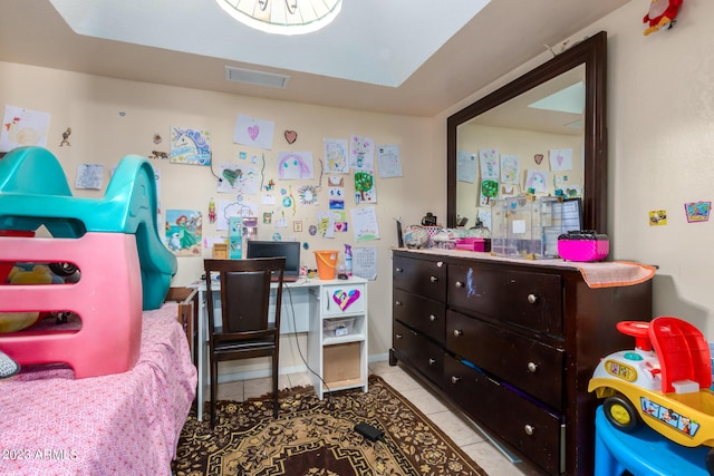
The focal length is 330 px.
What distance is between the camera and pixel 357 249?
2.82 m

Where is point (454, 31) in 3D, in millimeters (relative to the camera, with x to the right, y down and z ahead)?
(513, -1084, 1741)

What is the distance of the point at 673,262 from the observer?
4.52 feet

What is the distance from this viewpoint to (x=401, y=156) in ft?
9.69

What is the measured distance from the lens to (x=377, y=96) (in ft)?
8.38

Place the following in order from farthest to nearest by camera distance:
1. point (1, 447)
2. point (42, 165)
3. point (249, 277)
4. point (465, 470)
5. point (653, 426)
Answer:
point (249, 277) → point (465, 470) → point (42, 165) → point (653, 426) → point (1, 447)

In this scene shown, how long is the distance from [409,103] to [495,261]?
5.35 ft

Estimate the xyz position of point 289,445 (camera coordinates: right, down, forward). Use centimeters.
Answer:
(-35, 107, 172)

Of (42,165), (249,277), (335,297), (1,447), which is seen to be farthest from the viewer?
(335,297)

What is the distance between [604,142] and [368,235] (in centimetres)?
172

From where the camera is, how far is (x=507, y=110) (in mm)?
2178

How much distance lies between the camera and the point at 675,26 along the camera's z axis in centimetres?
137

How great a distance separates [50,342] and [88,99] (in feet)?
6.85

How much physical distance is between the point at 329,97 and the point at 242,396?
2273 mm

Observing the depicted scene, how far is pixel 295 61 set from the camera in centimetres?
214

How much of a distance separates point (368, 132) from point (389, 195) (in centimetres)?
58

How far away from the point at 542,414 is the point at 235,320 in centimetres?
159

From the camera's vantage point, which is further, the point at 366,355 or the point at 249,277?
the point at 366,355

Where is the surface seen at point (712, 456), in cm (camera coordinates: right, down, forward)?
(93, 57, 86)

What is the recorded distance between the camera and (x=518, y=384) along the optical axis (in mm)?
1513

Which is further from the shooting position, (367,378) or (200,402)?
(367,378)

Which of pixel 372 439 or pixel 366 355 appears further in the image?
pixel 366 355

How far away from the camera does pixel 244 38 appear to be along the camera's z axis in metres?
2.02
